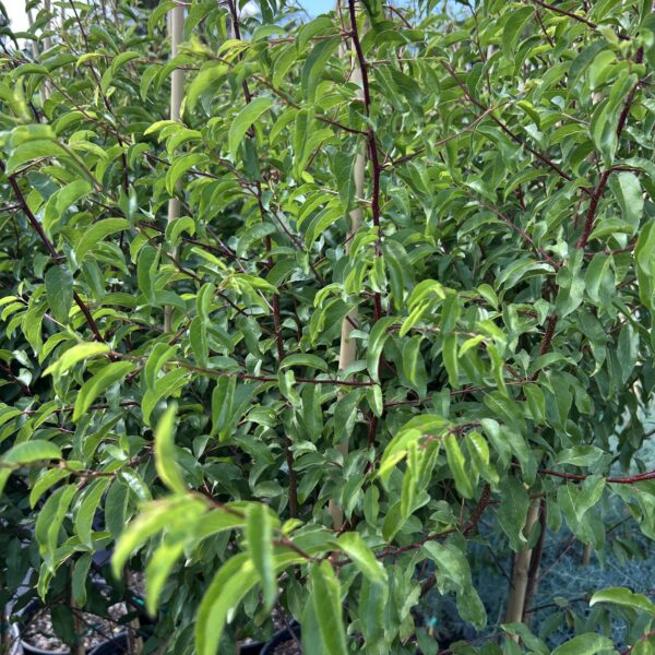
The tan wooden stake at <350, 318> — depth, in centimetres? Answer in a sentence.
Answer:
From where the picture was taken, the tan wooden stake at <350, 318> is about 130.2 cm away.
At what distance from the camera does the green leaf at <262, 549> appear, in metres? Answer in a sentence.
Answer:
Seen from the camera, the green leaf at <262, 549> lies at a depth of 0.785 m.
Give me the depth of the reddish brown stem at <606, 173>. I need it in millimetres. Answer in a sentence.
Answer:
The range from the camera to the reddish brown stem at <606, 173> is 1097 mm.
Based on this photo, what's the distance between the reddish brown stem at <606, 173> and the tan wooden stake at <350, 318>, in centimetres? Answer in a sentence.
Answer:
Between the reddish brown stem at <606, 173> and the tan wooden stake at <350, 318>, the distance is 37.3 cm.
